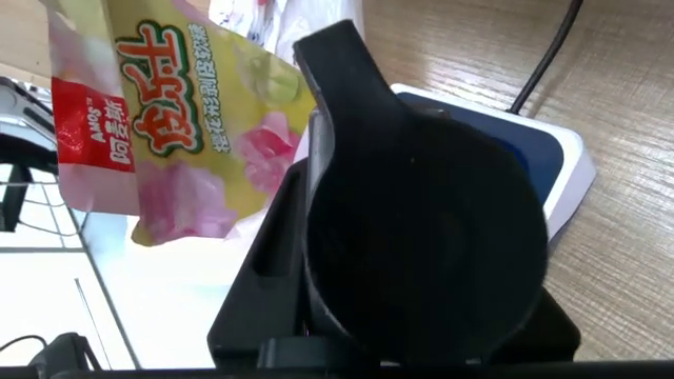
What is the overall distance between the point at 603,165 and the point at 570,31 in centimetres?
8.0

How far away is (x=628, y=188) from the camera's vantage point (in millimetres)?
167

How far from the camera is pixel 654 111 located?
6.53 inches

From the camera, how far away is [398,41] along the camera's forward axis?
0.853 feet

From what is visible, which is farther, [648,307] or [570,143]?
[648,307]

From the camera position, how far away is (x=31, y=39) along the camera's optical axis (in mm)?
512

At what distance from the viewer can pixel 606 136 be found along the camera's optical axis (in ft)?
0.57

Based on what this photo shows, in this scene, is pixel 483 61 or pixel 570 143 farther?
pixel 483 61

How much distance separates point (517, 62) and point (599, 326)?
14.8 cm

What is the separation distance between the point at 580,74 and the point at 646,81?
0.03 metres

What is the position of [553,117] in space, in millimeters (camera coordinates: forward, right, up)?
(190, 120, 40)

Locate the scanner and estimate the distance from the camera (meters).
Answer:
(558, 157), 0.128 meters

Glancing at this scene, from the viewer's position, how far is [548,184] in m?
0.13

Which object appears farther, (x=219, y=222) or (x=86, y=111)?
(x=219, y=222)

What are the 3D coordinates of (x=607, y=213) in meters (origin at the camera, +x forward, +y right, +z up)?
(0.170, 0.135, -0.012)

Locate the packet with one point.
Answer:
[174,116]

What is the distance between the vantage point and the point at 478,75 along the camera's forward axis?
21.7 centimetres

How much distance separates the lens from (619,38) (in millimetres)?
180

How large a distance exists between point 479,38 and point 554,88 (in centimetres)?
5.9
